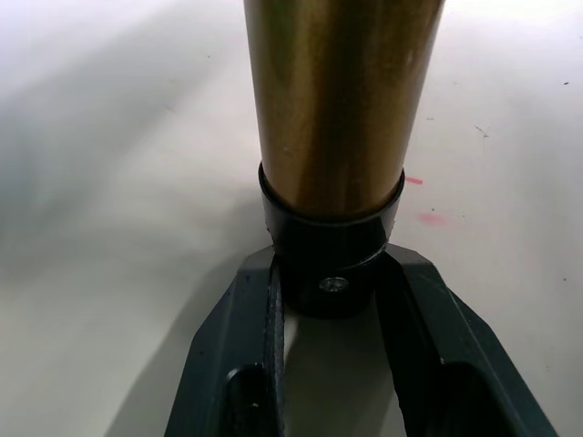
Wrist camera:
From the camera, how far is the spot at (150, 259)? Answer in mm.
106 millimetres.
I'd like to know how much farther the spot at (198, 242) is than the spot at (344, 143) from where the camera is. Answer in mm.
53 millimetres.
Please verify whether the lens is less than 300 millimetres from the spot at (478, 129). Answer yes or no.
Yes.
